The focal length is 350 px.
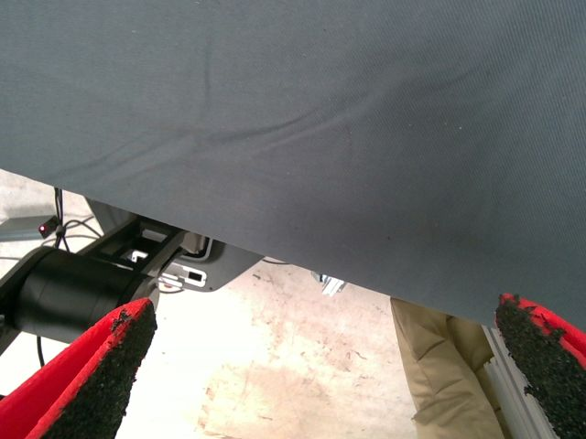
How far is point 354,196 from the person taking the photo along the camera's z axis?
20.5 cm

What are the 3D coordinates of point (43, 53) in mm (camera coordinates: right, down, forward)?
(-130, -83, 177)

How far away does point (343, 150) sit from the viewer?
0.627 ft

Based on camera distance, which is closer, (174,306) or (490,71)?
(490,71)

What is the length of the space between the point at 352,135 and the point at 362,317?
1.350 meters

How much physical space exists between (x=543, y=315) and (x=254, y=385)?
72.47 inches

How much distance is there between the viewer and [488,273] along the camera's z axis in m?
0.223

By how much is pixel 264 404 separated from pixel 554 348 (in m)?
1.958

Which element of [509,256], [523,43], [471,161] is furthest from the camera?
[509,256]

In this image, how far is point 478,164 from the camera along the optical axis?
0.188 meters

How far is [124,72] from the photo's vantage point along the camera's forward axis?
7.06 inches

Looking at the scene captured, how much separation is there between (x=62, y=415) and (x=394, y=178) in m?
0.175

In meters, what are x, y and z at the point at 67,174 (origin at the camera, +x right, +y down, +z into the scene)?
(-0.141, -0.025, 0.213)

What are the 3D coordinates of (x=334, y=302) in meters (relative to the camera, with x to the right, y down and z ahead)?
(0.144, 0.347, 1.404)

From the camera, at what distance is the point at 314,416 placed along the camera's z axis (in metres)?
1.792

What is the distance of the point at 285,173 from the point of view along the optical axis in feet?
0.660

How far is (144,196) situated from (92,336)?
0.154m

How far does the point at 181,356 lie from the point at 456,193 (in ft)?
5.645

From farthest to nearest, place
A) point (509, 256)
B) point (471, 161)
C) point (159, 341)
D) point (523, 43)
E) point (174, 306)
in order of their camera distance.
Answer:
point (159, 341) > point (174, 306) > point (509, 256) > point (471, 161) > point (523, 43)

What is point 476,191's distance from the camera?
7.72 inches

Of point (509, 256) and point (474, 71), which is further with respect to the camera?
point (509, 256)

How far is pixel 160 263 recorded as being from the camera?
65.2 centimetres

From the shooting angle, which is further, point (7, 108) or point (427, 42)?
point (7, 108)
